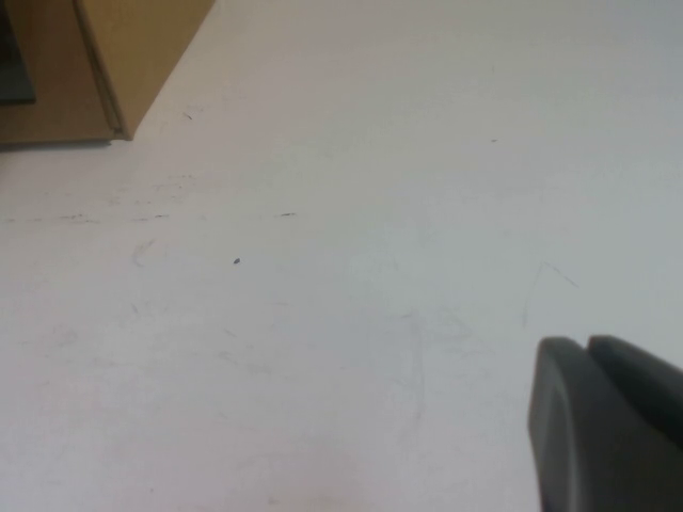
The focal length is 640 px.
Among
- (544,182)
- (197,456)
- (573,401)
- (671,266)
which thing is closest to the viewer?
(573,401)

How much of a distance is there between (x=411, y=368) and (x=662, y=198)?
18.7 cm

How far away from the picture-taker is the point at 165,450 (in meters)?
0.27

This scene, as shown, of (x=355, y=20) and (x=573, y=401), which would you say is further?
(x=355, y=20)

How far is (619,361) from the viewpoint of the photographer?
10.2 centimetres

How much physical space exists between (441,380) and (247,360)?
0.296 ft

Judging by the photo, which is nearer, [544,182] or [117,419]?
[117,419]

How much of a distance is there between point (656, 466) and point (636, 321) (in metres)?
0.25

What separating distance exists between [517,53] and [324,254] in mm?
283

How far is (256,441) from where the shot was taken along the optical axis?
26.9cm

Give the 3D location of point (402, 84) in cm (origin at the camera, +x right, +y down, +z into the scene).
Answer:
(5.5, -14.0, 50.6)

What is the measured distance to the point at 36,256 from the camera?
1.251ft

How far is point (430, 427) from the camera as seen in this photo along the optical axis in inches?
10.46

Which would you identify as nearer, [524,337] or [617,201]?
[524,337]

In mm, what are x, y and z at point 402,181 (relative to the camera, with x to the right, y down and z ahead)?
(44, -51, 404)

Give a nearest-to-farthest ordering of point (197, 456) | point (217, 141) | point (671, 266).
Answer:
point (197, 456), point (671, 266), point (217, 141)

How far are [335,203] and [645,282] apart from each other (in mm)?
175

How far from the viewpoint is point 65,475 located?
0.871ft

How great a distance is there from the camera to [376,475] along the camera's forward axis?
251 millimetres

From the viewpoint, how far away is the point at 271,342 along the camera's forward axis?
310 mm

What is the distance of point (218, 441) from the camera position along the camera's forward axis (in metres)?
0.27

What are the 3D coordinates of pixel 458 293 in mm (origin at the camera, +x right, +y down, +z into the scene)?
(63, 15, 323)

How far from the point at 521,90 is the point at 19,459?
1.314 ft
